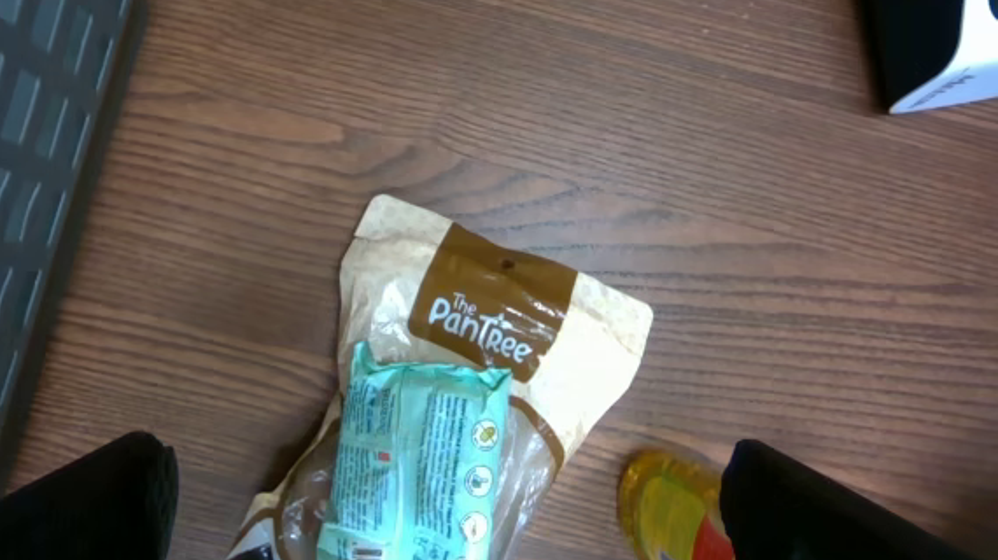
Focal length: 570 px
**If the teal packet seen at x=408, y=520 were mistakenly moved to exactly where the yellow bottle seen at x=669, y=510 is, would it shift to the left or right?**
Right.

**To tow the teal packet seen at x=408, y=520 over to the yellow bottle seen at x=669, y=510, which way should the robot drag it, left or right?**
Right.

